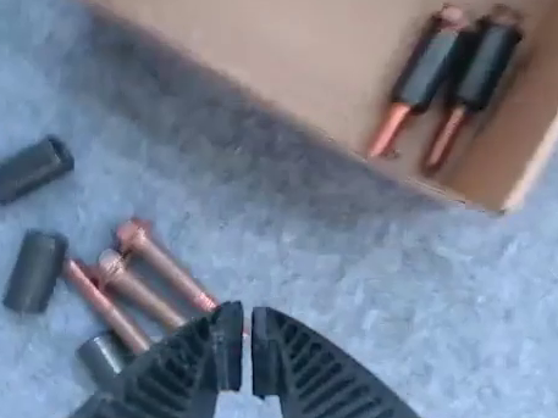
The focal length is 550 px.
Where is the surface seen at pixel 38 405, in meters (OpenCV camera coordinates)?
(-0.105, 0.087, 0.250)

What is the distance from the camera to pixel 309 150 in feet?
0.80

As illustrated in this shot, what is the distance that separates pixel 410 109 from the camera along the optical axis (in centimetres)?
22.4

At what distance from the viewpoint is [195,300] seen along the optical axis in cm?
24.2

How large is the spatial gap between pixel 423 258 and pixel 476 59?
89mm

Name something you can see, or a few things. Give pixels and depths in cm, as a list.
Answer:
- bolts [139, 285]: 24.1 cm
- cardboard box [286, 12]: 24.0 cm

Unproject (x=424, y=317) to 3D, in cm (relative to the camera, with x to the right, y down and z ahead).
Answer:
(6.6, 5.0, 24.6)

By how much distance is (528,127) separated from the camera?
7.35 inches

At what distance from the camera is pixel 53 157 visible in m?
0.23

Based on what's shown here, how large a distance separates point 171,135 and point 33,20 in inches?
2.94

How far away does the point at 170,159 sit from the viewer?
0.806ft

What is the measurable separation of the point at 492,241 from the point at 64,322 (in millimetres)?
194

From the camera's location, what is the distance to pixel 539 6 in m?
0.24

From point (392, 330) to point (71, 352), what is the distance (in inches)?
5.62

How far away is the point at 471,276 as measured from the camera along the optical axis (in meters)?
0.24
